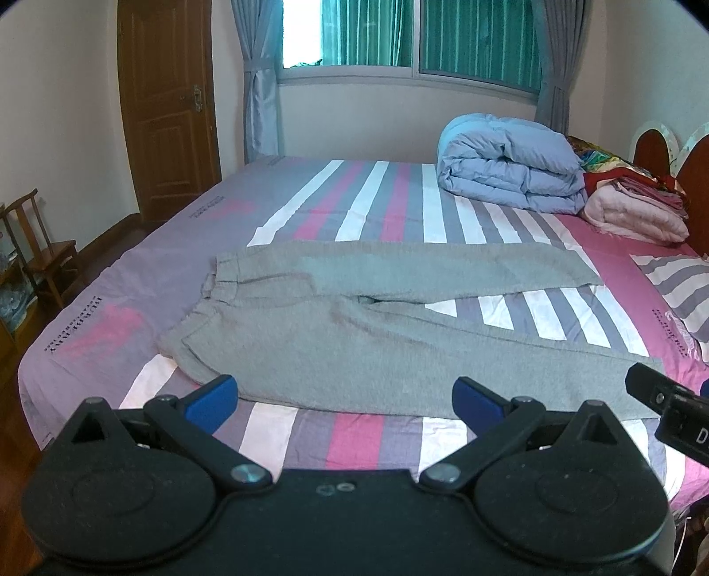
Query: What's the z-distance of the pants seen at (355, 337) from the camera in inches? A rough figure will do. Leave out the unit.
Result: 19
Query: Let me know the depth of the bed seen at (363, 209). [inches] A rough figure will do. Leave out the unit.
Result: 36
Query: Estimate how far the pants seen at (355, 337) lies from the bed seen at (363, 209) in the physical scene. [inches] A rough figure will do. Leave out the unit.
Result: 21
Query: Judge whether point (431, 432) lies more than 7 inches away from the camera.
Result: Yes.
